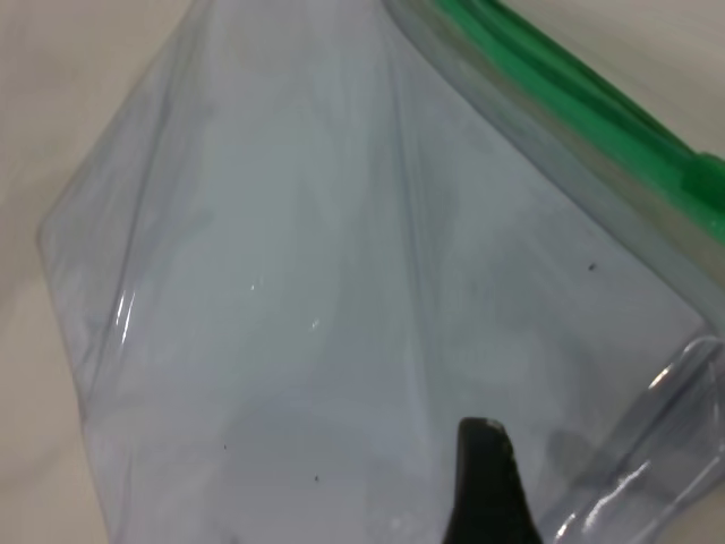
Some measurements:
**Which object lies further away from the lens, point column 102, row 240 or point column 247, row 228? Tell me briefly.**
point column 102, row 240

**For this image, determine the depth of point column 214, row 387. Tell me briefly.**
The depth is 27 cm.

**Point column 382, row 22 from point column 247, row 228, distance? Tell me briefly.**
9 cm

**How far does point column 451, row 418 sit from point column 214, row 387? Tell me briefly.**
Around 11 cm.

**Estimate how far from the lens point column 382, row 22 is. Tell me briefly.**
I'd estimate 26 cm.

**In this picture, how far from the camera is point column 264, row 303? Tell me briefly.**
Somewhere near 26 cm.

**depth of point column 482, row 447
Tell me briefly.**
Its depth is about 11 cm.

